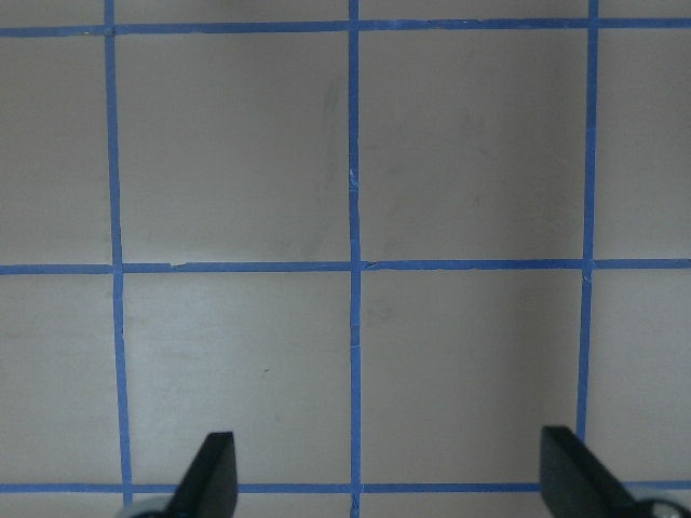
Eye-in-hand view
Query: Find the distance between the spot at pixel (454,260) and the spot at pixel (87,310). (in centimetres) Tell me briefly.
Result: I get 37.6 centimetres.
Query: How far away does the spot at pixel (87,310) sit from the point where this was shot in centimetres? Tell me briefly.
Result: About 51.1 centimetres.
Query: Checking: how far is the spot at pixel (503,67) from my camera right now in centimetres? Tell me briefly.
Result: That's 49.2 centimetres.
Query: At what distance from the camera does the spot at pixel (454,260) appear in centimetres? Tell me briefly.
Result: 50.6 centimetres, roughly.
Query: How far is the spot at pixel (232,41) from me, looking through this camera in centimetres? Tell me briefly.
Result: The depth is 49.1 centimetres.
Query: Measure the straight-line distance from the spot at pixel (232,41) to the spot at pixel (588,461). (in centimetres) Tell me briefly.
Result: I'd say 48.5 centimetres.
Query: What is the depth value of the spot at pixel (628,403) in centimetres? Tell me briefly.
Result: Depth: 51.5 centimetres.
